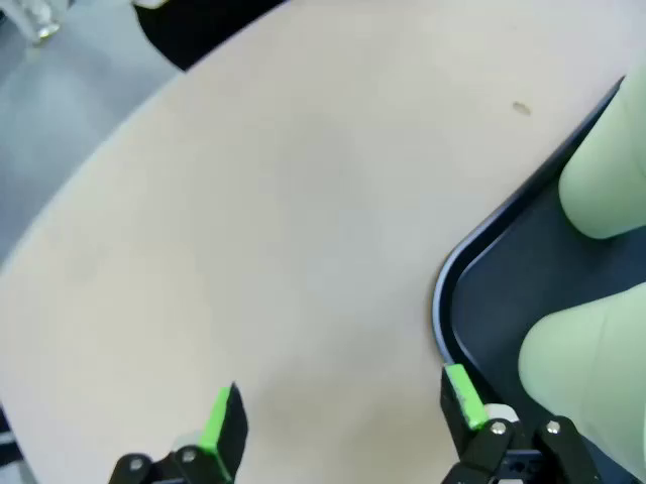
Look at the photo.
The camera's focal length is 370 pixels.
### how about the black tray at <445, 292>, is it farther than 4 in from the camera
yes

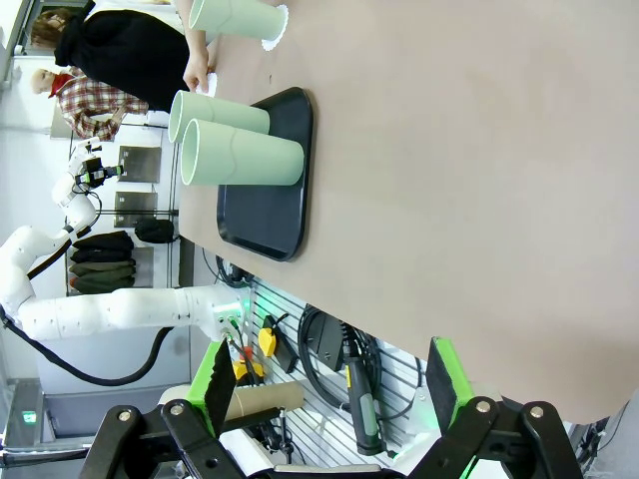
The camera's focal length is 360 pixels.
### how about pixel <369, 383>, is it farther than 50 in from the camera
no

